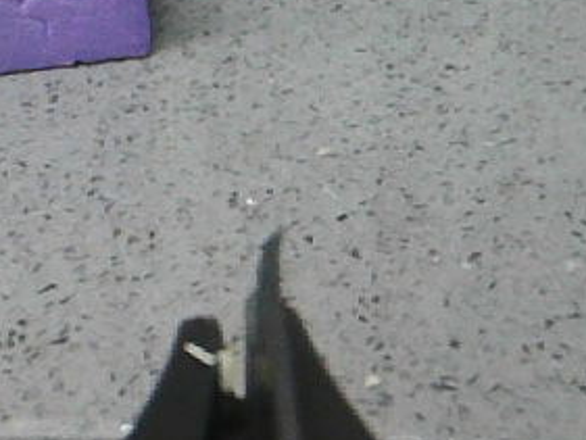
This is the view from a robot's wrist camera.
Query: Find out if the surface at [361, 309] is farther than 9 cm from the camera
Result: Yes.
Query: What's the depth to the surface at [13, 42]? Give it in centimetres. Digits only.
Result: 25.4
Query: Please report the distance between the lens and the surface at [107, 99]. Give it in centimetres. Digits only.
Result: 25.2
Query: For this photo, is the surface at [353, 351] or the surface at [320, 438] closer to the camera?
Result: surface at [320, 438]
Query: What's the distance to the surface at [211, 203] from the camera position? Give it in centimetres. Digits only.
Result: 22.2
Query: What's the as-the-crow-flies distance from the surface at [13, 42] to the surface at [211, 203]? Give it in centimetres. Digits only.
Result: 7.4
Query: How far into the scene is the surface at [393, 182], counting from the camera? Give it in centimetres. Digits only.
Result: 22.9
